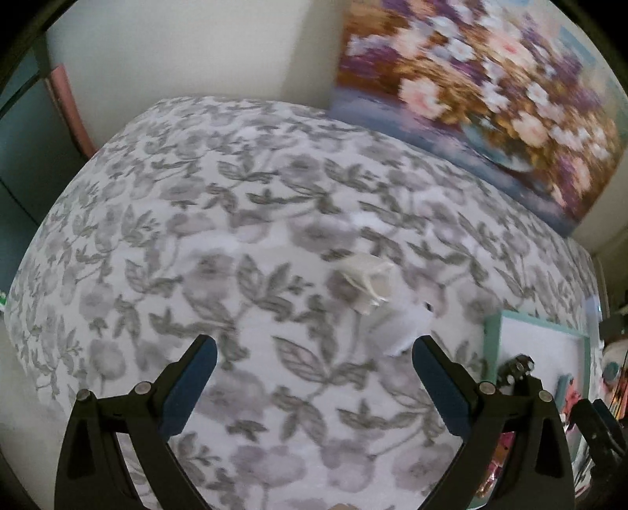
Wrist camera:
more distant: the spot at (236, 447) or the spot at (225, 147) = the spot at (225, 147)
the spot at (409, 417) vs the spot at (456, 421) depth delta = 125 mm
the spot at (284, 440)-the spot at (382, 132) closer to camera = the spot at (284, 440)
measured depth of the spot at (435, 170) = 336 mm
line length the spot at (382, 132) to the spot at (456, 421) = 435 mm
